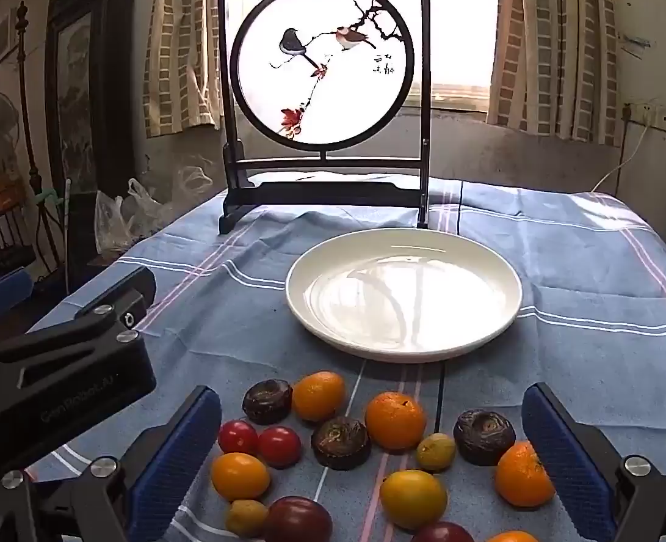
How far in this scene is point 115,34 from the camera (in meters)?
1.197

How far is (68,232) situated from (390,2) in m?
1.809

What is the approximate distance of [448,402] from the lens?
0.281 metres

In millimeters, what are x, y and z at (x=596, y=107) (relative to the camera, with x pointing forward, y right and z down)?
(821, 751, -489)

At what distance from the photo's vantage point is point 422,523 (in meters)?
0.177

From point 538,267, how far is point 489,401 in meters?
0.267

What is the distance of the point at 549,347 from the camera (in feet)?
1.053

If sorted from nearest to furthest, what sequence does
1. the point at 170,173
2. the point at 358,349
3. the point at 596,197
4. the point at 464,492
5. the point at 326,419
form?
the point at 464,492, the point at 326,419, the point at 358,349, the point at 596,197, the point at 170,173

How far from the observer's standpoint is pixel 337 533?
19.1cm

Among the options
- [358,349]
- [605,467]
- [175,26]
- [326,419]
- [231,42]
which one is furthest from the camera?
[175,26]

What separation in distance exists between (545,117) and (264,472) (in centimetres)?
107.9

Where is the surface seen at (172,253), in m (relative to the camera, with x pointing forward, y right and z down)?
(0.555, -0.254, -0.029)

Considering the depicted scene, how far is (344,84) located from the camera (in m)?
0.549

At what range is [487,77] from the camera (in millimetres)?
1058

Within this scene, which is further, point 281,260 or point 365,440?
point 281,260

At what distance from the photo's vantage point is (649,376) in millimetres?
256

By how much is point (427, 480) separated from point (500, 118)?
1.063 metres

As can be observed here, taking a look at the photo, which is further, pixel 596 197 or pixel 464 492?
pixel 596 197

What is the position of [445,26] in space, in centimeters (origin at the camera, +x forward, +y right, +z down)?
(103.3, 35.4, -83.0)

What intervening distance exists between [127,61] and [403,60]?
145.5 cm

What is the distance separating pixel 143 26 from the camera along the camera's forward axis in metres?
1.277

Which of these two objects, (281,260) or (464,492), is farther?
(281,260)

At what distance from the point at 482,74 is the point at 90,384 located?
4.312ft
